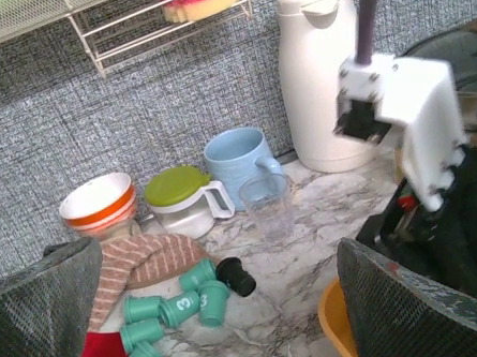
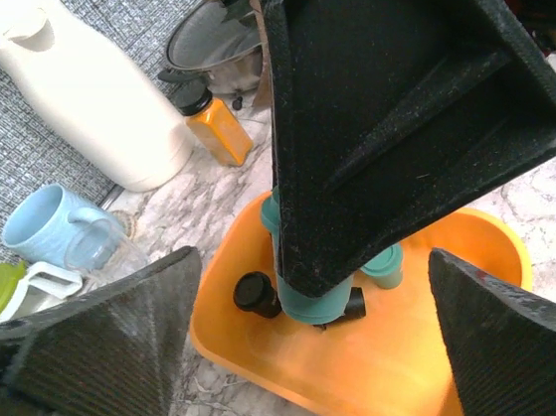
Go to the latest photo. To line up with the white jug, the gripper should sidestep left.
